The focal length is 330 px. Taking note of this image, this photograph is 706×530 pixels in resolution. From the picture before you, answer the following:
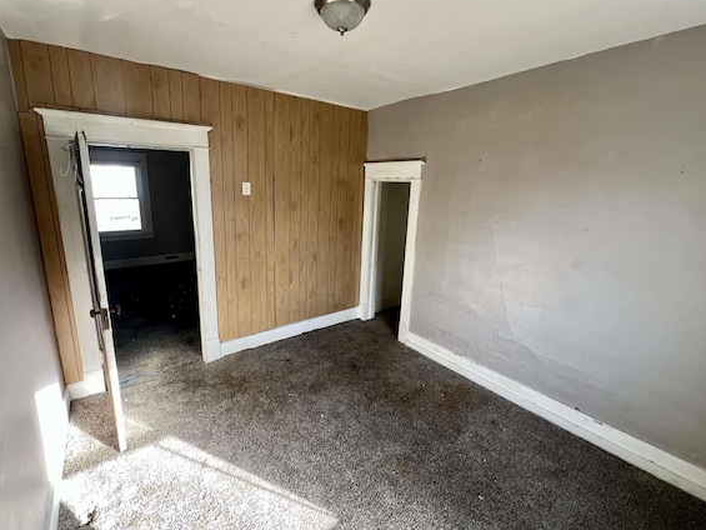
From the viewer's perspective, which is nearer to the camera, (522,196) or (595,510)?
(595,510)

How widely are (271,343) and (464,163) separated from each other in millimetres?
2400

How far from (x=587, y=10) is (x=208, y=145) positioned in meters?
2.40

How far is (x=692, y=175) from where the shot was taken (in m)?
1.67

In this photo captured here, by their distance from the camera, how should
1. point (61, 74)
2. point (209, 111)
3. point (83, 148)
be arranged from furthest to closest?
1. point (209, 111)
2. point (61, 74)
3. point (83, 148)

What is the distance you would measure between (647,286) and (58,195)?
3.56 metres

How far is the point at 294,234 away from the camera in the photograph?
3145 millimetres

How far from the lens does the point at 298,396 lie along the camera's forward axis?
249cm

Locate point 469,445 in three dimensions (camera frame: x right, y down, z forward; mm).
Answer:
(717, 1123, 2124)

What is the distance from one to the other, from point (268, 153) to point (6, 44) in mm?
1647

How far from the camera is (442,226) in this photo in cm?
281

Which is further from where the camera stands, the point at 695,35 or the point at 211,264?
the point at 211,264

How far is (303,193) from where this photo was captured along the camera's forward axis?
309cm

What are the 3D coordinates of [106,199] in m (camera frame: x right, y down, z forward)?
(-4.12, -1.10, 5.19)

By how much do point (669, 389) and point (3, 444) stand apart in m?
2.99

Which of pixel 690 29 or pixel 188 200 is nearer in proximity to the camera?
pixel 690 29

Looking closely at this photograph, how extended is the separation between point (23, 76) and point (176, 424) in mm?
2324

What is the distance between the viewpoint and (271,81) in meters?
2.47

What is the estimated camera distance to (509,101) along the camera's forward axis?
7.48ft

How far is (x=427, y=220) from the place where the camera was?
9.59 feet

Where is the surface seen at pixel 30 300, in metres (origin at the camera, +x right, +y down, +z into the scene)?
(-1.69, 0.18, 1.63)

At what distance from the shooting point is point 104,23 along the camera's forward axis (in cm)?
157

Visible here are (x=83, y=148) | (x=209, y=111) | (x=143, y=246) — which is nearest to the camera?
(x=83, y=148)
